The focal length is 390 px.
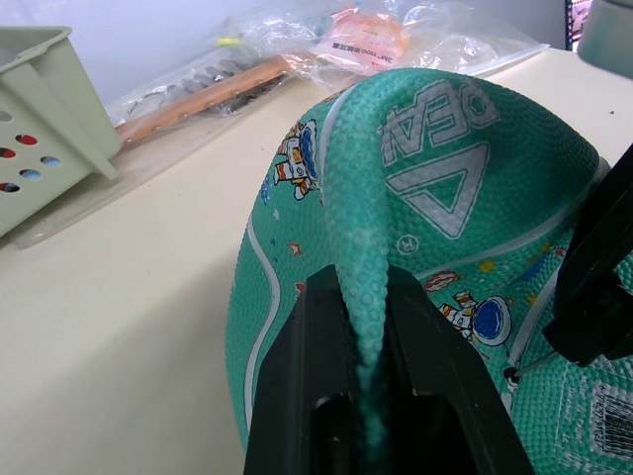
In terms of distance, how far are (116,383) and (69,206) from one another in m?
0.174

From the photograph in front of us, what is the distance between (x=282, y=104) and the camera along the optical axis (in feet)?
1.361

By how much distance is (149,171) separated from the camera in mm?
353

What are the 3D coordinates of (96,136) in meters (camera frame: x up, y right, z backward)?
(0.080, -0.174, -0.307)

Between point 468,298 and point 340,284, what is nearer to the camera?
point 340,284

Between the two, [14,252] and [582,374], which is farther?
[14,252]

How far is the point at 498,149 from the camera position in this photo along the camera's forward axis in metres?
0.112

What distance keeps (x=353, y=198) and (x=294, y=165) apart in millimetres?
46

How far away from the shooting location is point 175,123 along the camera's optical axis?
38.5 centimetres

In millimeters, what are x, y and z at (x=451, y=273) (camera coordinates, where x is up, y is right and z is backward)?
(-11, 41, -118)

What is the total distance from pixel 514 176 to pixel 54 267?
1.005ft

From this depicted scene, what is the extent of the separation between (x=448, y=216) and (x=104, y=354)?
211mm

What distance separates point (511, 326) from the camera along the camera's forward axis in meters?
0.139

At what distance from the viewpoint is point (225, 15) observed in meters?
0.583

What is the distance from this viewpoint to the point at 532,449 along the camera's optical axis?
0.133m

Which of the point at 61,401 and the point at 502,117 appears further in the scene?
the point at 61,401

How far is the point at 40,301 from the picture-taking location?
26.3cm
